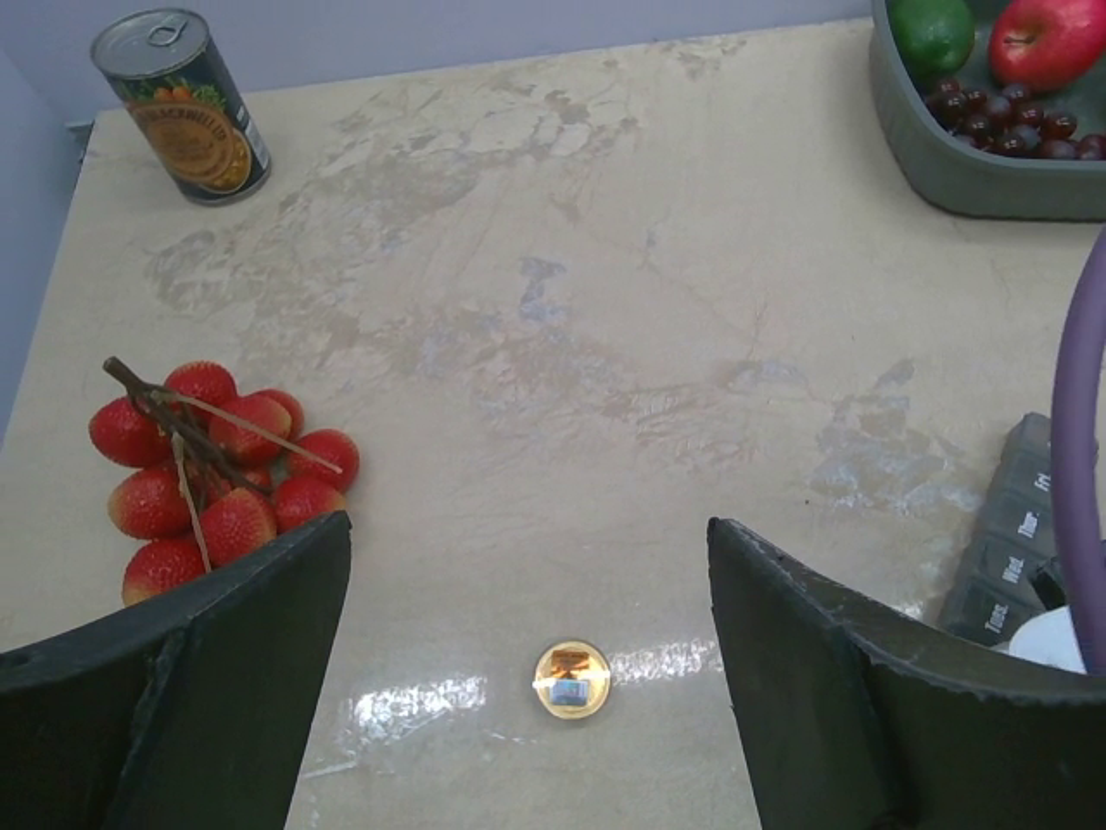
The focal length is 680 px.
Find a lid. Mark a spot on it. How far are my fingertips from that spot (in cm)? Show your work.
Where the fingertips would meet: at (526, 532), depth ≈ 14.8 cm
Lid: at (147, 44), depth ≈ 43.4 cm
Ahead = object depth − fingertip depth = 43.4 − 14.8 = 28.6 cm
Right of the fingertips ≈ -26.3 cm
Down from the fingertips ≈ -27.0 cm
Straight-line distance = √(ahead² + right² + down²) = √(28.6² + (-26.3)² + (-27.0)²) = 47.3 cm
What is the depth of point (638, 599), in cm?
35.8
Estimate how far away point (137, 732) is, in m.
0.072
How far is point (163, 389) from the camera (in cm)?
29.4
